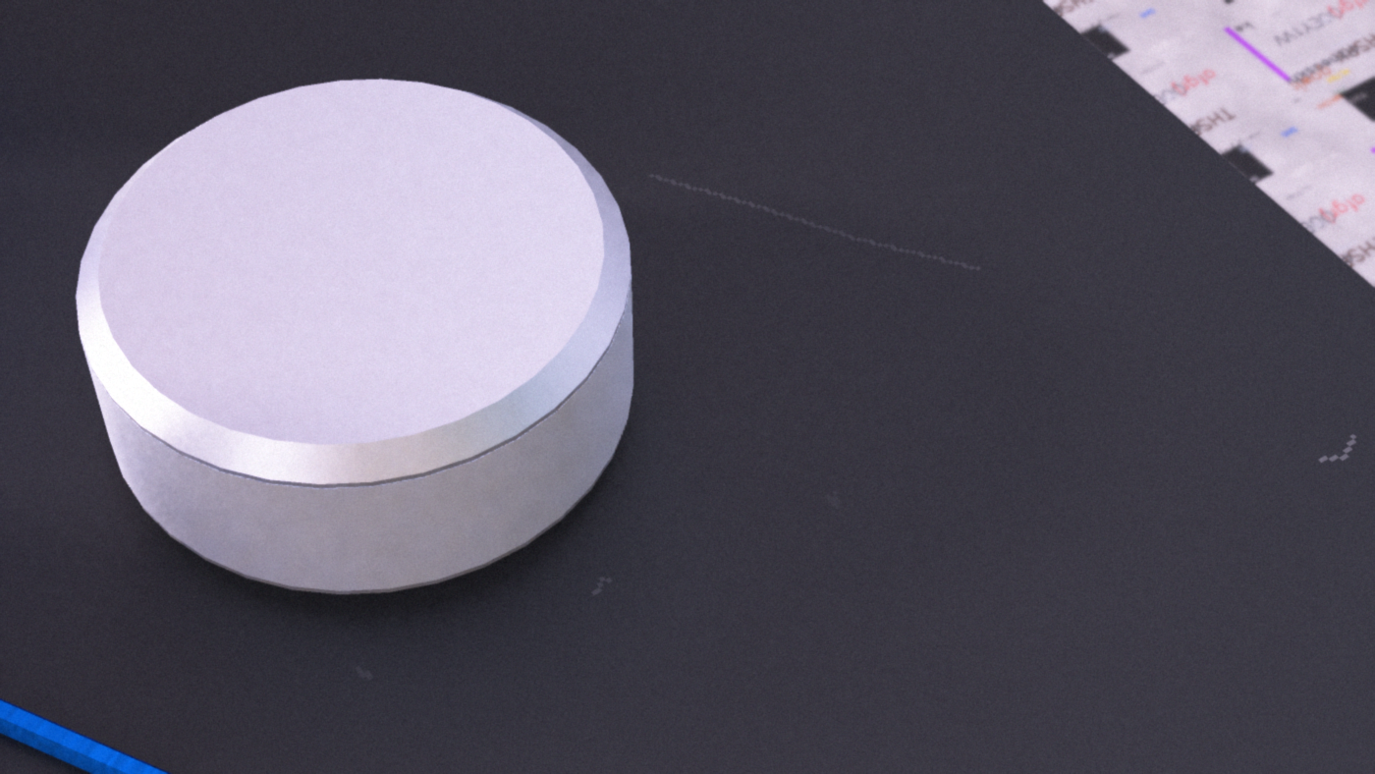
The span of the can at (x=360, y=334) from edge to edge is 82 mm.
